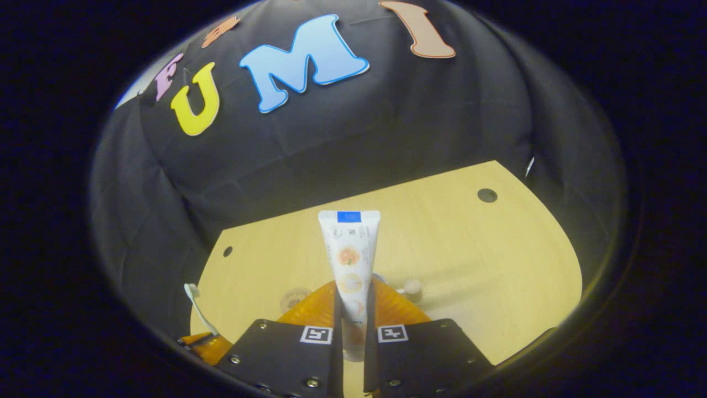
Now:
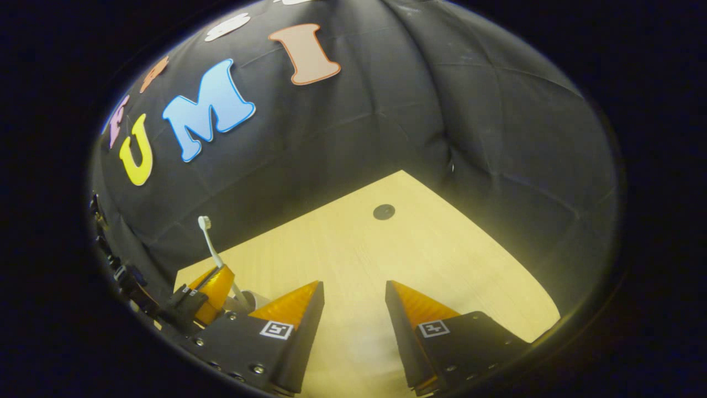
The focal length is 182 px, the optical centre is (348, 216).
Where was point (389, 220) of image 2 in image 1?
[493, 203]
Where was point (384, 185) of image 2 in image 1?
[483, 171]
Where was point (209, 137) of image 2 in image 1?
[300, 88]
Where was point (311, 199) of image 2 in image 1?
[409, 171]
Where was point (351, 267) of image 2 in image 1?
[464, 244]
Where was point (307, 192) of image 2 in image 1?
[407, 162]
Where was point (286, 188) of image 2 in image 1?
[387, 154]
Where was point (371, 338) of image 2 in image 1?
[479, 314]
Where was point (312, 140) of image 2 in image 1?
[424, 112]
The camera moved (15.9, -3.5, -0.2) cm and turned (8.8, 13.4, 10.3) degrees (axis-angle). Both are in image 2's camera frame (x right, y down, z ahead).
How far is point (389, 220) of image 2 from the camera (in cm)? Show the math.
Match in image 1: (493, 203)
Lens distortion: too large to triangulate
Depth ≈ 42.5 cm
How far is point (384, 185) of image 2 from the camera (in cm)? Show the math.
Match in image 1: (483, 171)
Lens distortion: too large to triangulate
Depth ≈ 56.2 cm
